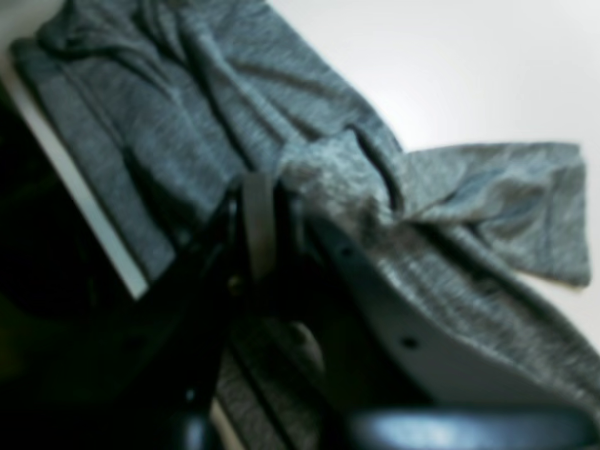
| nearer item, the spot at (x=454, y=298) vs the spot at (x=563, y=199) | The spot at (x=454, y=298) |
| the spot at (x=344, y=129) range from camera | 0.24 meters |
| camera range to the cloth at (x=473, y=199) | 0.22 meters |
